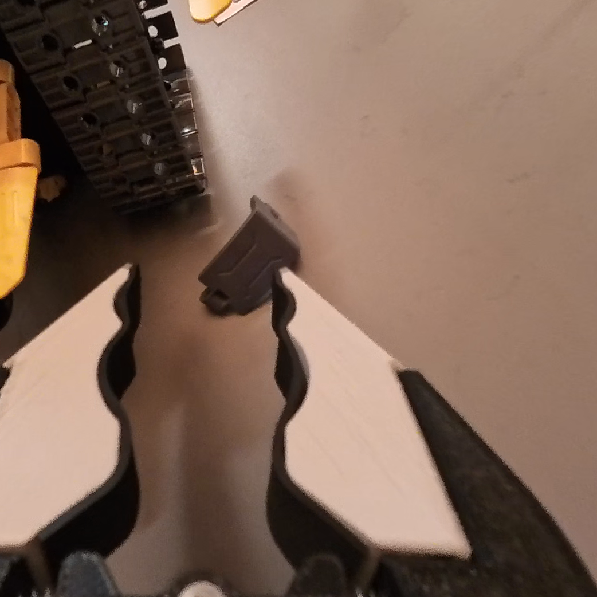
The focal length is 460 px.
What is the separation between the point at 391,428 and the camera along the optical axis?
8.4cm

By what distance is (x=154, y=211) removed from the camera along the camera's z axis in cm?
19.6

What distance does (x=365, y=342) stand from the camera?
10.6cm

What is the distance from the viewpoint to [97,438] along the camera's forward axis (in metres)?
0.07

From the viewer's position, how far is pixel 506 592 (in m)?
0.06

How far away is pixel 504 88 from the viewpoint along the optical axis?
0.671ft

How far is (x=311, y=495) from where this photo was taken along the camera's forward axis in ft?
0.23

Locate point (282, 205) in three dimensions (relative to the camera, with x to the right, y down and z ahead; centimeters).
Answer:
(-0.9, -3.7, 19.3)

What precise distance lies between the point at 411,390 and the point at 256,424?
85 millimetres

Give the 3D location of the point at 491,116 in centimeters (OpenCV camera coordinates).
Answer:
(7.1, -7.0, 20.1)

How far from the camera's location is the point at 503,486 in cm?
7.7

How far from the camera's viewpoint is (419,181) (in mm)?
193

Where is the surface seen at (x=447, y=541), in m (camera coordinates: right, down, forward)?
(0.019, 0.034, 0.067)
